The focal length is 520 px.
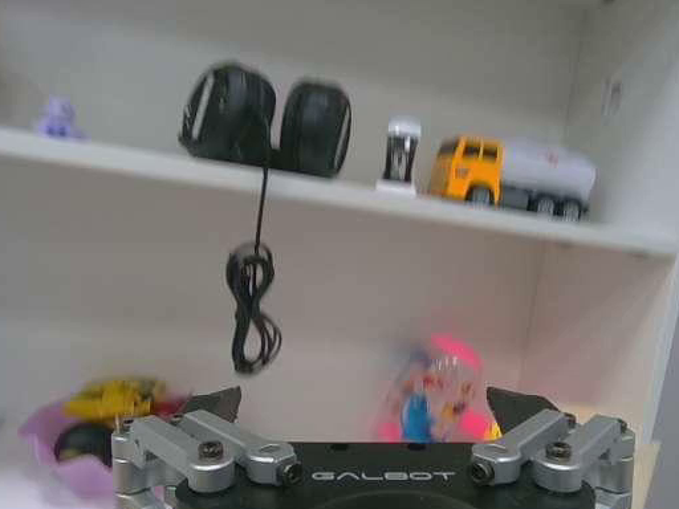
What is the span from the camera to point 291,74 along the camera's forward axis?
2.237ft

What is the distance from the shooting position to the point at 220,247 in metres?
0.678

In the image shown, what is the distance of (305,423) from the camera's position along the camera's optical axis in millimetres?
732

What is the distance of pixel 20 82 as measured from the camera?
0.612 m

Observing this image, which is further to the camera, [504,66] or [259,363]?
[504,66]

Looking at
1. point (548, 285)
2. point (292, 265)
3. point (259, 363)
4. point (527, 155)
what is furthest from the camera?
point (548, 285)

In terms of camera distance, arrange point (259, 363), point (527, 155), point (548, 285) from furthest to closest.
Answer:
1. point (548, 285)
2. point (527, 155)
3. point (259, 363)

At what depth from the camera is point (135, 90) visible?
2.105 feet

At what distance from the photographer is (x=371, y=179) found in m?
0.723

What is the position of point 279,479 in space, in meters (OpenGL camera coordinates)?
(-0.014, -0.053, -0.119)

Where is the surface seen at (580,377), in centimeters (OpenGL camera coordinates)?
(32.2, -16.4, -68.5)

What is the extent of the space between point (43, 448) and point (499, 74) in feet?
2.388

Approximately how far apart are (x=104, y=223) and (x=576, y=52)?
2.298 ft

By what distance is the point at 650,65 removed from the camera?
642 millimetres

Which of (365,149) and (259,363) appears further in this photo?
(365,149)

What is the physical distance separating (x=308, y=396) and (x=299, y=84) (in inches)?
16.97

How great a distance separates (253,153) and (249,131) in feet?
0.061

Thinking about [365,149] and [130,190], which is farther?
[365,149]

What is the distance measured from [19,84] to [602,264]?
2.457ft

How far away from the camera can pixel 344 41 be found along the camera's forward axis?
69.3cm

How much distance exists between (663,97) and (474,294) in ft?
1.127

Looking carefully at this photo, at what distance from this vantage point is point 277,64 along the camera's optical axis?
0.676 meters

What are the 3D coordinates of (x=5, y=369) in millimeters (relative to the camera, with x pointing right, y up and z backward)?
(-413, -142, -634)
